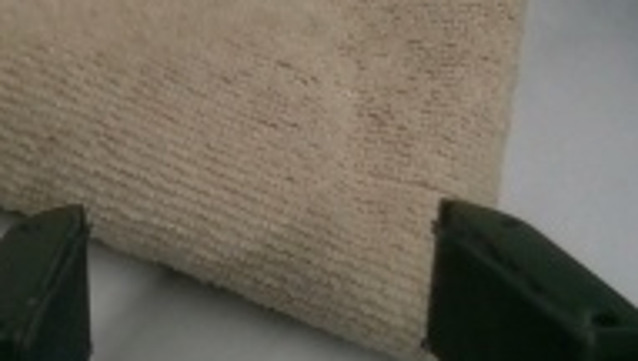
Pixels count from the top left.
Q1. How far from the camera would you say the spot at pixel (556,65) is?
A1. The z-distance from the camera to the spot at pixel (556,65) is 219mm.

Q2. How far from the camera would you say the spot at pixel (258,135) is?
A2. The z-distance from the camera to the spot at pixel (258,135) is 145mm.

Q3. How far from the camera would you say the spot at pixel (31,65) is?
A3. The z-distance from the camera to the spot at pixel (31,65) is 129mm.

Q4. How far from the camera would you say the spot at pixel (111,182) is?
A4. The z-distance from the camera to the spot at pixel (111,182) is 128mm.

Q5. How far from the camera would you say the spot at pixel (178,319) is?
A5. The z-distance from the camera to the spot at pixel (178,319) is 135mm.

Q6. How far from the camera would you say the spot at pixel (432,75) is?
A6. The z-distance from the camera to the spot at pixel (432,75) is 174mm.

